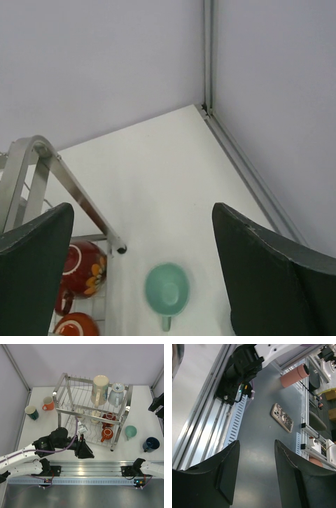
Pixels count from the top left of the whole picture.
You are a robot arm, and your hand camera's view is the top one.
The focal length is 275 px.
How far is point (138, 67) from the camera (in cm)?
73.2
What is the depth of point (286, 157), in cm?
56.4
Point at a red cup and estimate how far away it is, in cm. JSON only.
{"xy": [82, 270], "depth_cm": 49.7}
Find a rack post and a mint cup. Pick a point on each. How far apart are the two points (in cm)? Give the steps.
Rack post: at (61, 178), depth ≈ 37.7 cm
Mint cup: at (167, 290), depth ≈ 54.9 cm
Offset in the image plane ≈ 28.0 cm
Depth offset = 54.9 − 37.7 = 17.2 cm
Distance = √(offset in the image plane² + depth offset²) = √(28.0² + 17.2²) = 32.9 cm
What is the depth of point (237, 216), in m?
0.118
